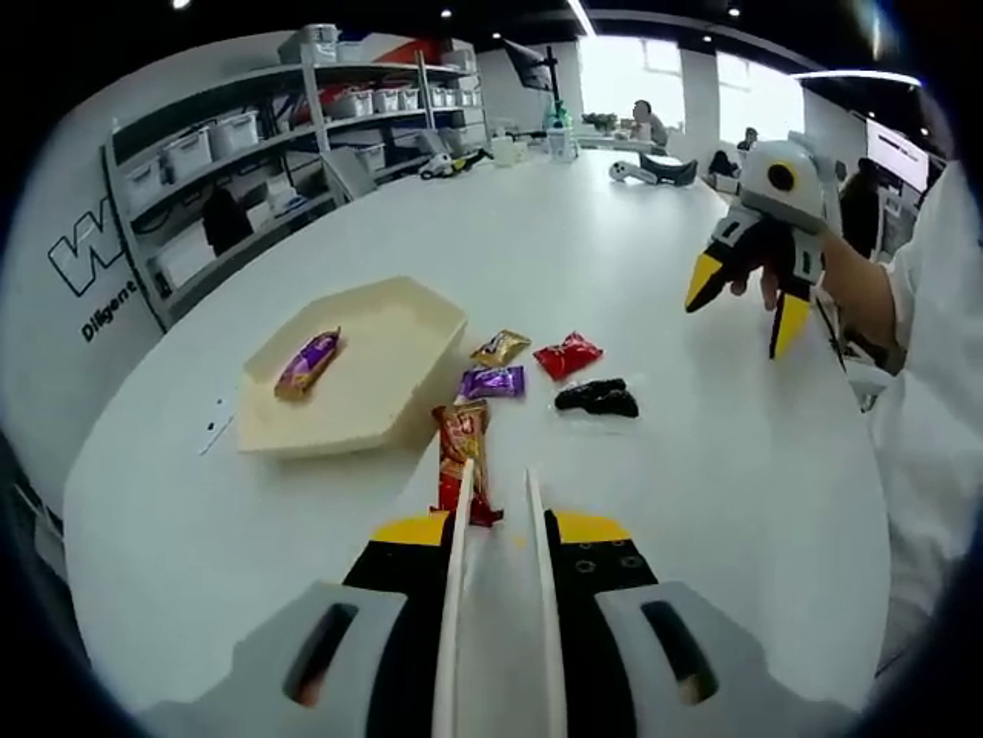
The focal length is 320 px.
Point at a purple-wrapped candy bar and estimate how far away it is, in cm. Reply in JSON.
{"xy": [307, 363], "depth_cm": 23.6}
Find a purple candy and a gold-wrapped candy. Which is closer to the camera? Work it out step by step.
Purple candy: at (492, 383), depth ~ 21.7 cm
Gold-wrapped candy: at (499, 346), depth ~ 24.7 cm
Comparison: 21.7 < 24.7
Closer: purple candy
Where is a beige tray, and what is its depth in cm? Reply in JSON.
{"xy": [403, 366], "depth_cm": 24.4}
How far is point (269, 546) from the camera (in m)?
0.144
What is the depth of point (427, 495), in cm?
17.0
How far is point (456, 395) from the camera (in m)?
0.222
